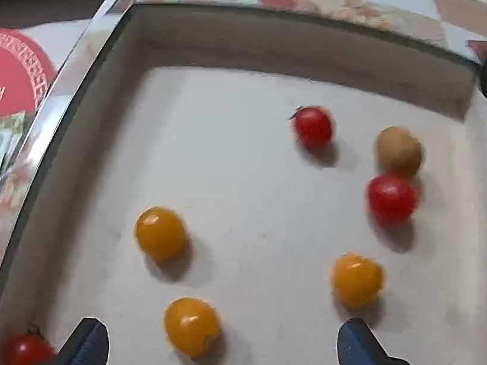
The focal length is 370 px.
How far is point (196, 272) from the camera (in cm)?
15.4
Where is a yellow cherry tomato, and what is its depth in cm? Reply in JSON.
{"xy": [191, 324], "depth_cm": 13.0}
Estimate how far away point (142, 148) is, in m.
0.180
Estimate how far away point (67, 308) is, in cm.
15.2
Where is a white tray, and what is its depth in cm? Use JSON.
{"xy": [178, 119], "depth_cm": 18.5}
